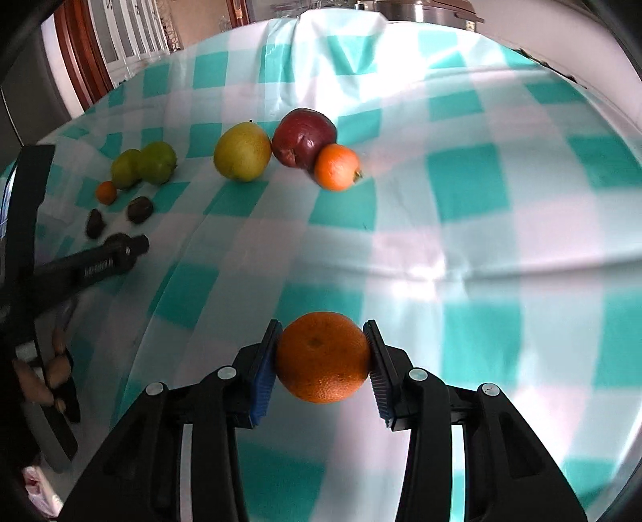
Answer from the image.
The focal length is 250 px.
less depth (the orange located at column 323, row 356 vs pixel column 224, row 250): the orange located at column 323, row 356
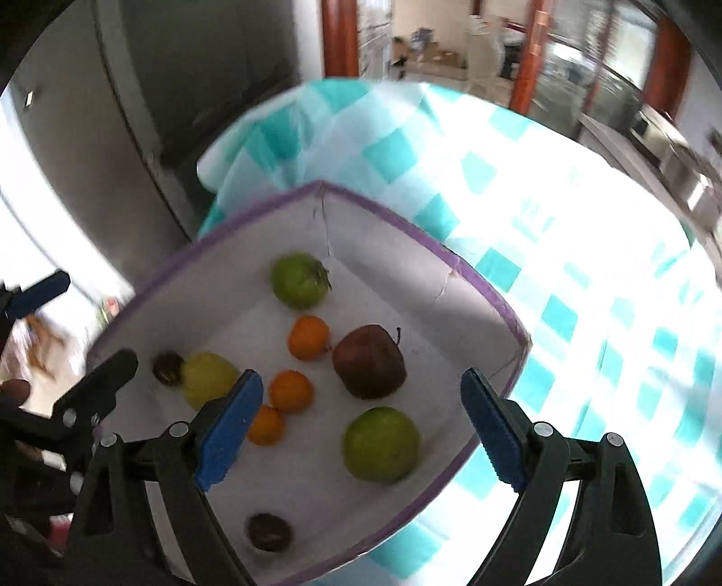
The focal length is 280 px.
less depth (pixel column 373, row 503 vs the white bin located at column 217, row 280): pixel column 373, row 503
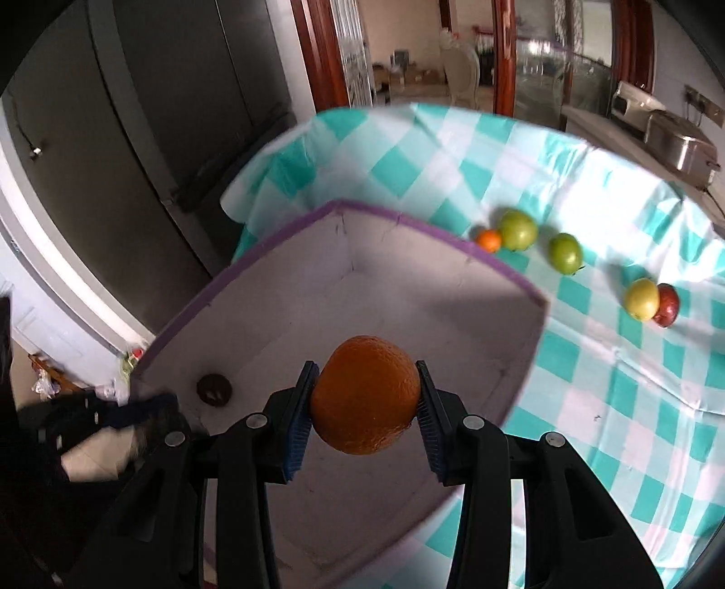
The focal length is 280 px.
less depth (pixel column 293, row 484 vs pixel column 255, row 95): pixel column 293, row 484
